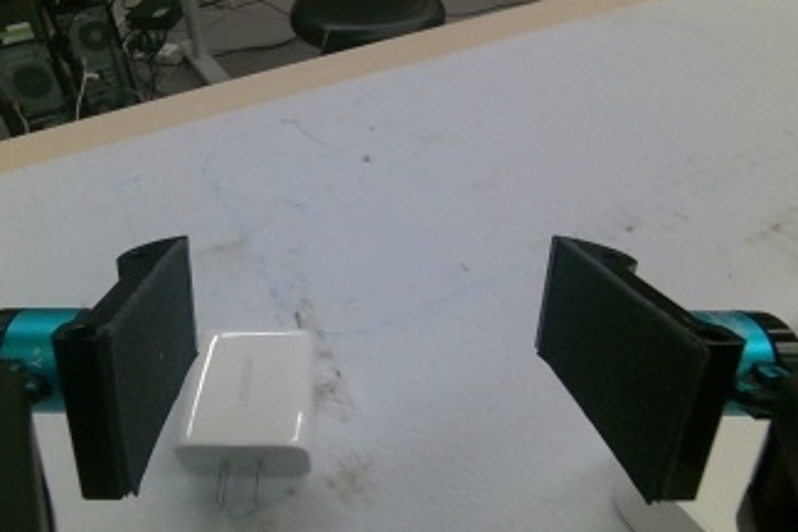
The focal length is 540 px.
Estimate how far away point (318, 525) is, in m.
0.19
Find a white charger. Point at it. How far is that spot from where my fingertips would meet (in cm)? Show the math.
Where the fingertips would meet: pixel (368, 275), depth ≈ 11.2 cm
White charger: pixel (249, 402), depth ≈ 19.1 cm
Forward = object depth - fingertip depth = 19.1 - 11.2 = 7.9 cm
Right of the fingertips ≈ -3.5 cm
Down from the fingertips ≈ 4.7 cm
Straight-line distance = √(forward² + right² + down²) = √(7.9² + (-3.5)² + 4.7²) = 9.8 cm
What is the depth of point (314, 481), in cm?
19.7
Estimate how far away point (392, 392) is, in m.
0.22
